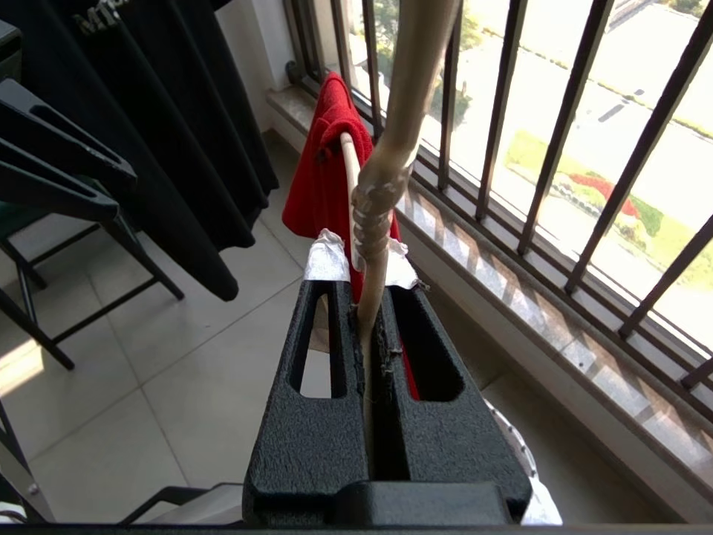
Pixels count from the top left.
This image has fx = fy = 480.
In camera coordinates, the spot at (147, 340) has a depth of 1.6 metres.
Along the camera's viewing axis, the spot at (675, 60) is 0.6 metres out.
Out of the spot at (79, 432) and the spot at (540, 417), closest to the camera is the spot at (540, 417).
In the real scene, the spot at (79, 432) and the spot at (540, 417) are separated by 1.3 metres, point to point.
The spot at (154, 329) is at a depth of 1.6 metres.
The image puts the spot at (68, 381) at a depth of 1.5 metres.
